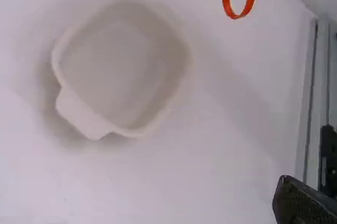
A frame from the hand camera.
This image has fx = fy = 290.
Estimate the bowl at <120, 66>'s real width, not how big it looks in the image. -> Best guess: 5.7 inches.
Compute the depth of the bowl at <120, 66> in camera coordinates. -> The bowl at <120, 66> sits about 14.9 inches away.
